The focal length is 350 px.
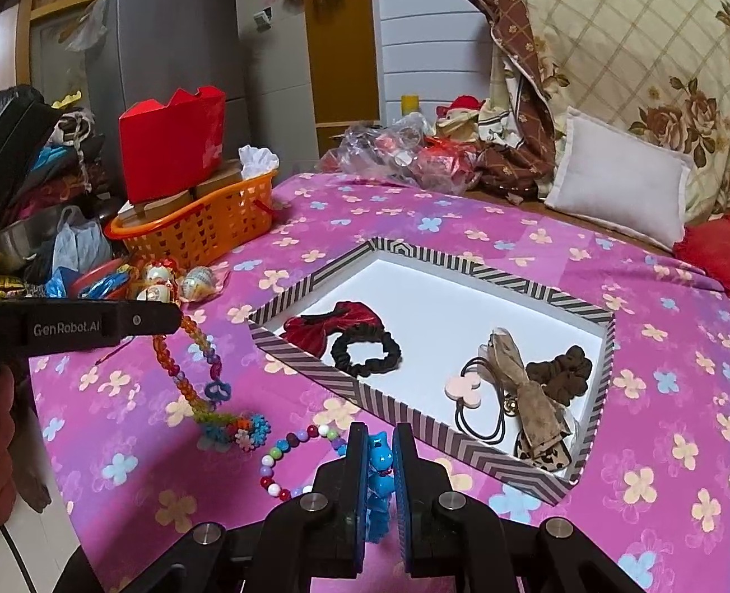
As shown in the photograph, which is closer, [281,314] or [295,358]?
[295,358]

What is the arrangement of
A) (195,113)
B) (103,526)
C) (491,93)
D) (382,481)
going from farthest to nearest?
(491,93)
(195,113)
(103,526)
(382,481)

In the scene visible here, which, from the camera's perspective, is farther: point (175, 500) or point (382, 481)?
point (175, 500)

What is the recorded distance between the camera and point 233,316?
0.416 metres

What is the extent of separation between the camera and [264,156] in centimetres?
61.1

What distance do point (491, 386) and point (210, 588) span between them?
0.287 metres

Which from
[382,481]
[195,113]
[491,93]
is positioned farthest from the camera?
[491,93]

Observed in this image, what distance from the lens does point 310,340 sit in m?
0.344

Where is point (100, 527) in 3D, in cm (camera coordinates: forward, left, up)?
(17.5, 22.7, -18.1)

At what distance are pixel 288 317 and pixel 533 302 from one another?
284 mm

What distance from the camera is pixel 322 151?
1.487 m

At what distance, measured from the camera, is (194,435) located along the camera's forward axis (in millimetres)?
264

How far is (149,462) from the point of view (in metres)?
0.237

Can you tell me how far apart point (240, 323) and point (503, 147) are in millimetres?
831

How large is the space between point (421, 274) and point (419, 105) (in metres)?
0.984

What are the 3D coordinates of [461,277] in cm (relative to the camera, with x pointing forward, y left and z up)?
(42.2, -12.1, 2.6)

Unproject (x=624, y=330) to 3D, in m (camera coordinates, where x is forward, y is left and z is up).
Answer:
(0.339, -0.321, -0.029)

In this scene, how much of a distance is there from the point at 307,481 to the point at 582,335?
32.2 centimetres

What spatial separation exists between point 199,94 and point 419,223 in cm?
44.6

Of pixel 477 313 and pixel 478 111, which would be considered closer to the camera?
pixel 477 313

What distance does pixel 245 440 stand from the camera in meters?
0.250

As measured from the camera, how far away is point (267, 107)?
1517 mm

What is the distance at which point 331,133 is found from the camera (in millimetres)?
1407
